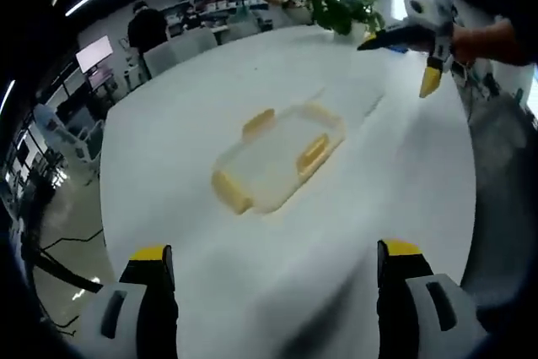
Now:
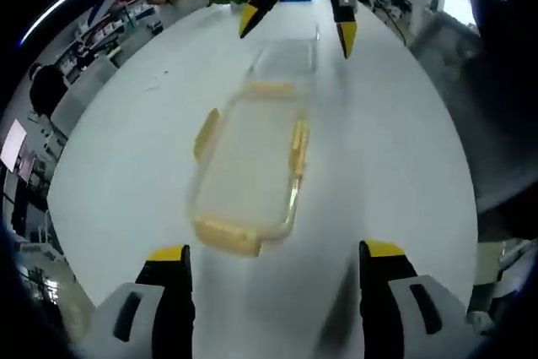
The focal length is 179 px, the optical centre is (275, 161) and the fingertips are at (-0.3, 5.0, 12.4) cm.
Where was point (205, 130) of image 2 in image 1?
[256, 120]
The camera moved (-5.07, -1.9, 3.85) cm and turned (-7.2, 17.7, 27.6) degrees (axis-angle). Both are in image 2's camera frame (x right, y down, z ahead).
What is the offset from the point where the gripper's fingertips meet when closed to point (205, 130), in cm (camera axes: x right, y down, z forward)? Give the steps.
Match in image 1: (256, 120)
Lens distortion: too large to triangulate
Depth ≈ 17.3 cm
Right of the camera ≈ -7.2 cm
Down from the camera ≈ -3.2 cm
Offset = (right, down, depth) − fingertips = (-7.2, -3.2, 17.3) − (-0.3, 5.0, 12.4) = (-6.9, -8.2, 4.9) cm
Between the fingers? no
